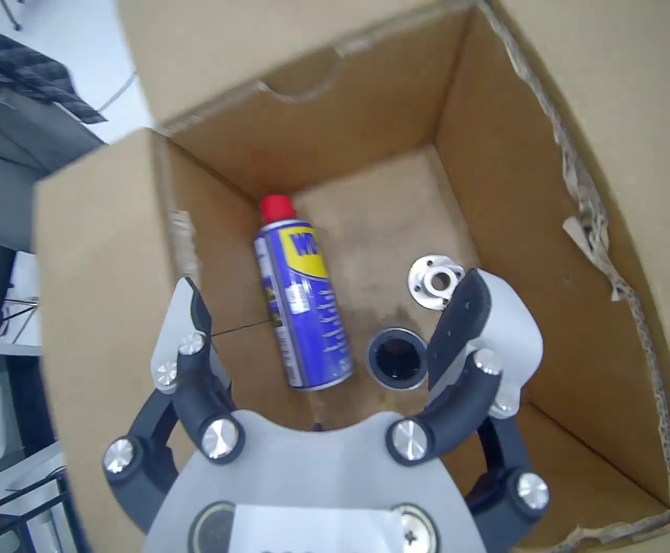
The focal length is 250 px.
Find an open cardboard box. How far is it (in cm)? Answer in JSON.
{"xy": [524, 183], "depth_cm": 15.0}
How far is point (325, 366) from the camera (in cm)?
21.9
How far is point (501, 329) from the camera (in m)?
0.071
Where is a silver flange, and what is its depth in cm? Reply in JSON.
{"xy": [434, 279], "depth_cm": 25.8}
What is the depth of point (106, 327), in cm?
15.5
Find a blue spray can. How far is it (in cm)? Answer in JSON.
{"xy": [304, 298], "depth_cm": 22.7}
